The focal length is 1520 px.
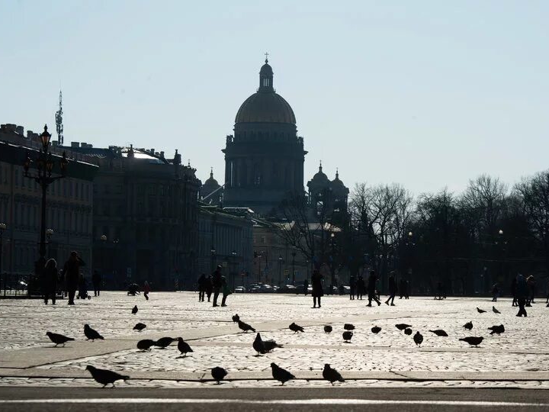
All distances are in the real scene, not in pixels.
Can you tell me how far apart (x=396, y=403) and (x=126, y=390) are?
300 centimetres

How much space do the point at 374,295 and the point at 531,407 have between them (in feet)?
169

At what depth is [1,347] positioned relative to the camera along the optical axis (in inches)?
894

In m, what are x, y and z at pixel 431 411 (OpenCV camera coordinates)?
(1.50, 1.96, 14.47)

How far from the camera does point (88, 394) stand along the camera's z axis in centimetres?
1567

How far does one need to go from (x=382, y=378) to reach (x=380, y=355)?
4478 mm

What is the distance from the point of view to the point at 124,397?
50.4ft

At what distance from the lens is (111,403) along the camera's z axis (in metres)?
14.8

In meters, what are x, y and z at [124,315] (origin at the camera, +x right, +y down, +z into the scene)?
(-4.00, 2.92, 40.49)

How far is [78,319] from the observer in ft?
118

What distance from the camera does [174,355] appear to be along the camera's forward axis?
70.4 feet

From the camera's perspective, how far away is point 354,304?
236 feet

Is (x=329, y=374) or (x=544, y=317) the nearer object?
(x=329, y=374)

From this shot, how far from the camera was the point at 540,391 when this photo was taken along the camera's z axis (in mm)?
16855

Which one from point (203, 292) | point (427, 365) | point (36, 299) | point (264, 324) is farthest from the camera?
point (203, 292)

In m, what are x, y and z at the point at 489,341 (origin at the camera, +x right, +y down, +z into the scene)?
(3.95, 2.49, 27.84)

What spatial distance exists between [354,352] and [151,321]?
12.9 metres

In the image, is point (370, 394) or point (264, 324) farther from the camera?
point (264, 324)

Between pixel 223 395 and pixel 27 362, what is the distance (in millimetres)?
4310

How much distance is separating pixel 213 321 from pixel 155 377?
722 inches

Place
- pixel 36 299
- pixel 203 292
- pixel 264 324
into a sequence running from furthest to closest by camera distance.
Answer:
pixel 203 292 → pixel 36 299 → pixel 264 324

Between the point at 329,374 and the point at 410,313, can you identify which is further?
the point at 410,313

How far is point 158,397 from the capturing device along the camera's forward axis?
15461 mm
